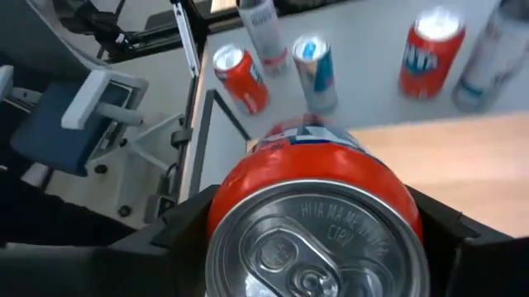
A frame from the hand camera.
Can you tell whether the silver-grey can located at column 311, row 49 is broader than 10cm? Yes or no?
no

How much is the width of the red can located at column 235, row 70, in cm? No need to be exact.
6

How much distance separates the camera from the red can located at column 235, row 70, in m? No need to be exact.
0.42

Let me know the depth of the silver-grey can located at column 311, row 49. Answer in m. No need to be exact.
0.36

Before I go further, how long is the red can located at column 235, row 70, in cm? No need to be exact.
13

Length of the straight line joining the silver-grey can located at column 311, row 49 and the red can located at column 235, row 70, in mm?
121

